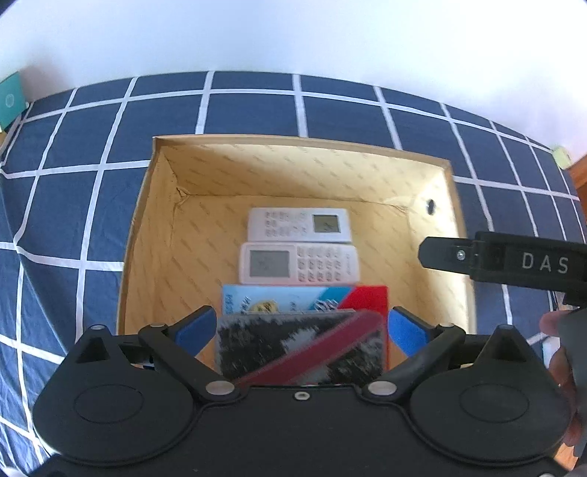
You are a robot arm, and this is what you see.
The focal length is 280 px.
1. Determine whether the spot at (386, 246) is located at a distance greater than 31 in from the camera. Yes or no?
No.
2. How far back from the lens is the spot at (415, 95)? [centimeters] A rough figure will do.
46 cm.
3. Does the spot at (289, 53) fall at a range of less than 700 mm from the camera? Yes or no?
Yes.
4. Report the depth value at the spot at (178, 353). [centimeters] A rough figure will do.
8 cm.
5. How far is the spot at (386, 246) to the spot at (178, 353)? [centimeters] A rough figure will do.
31 cm.
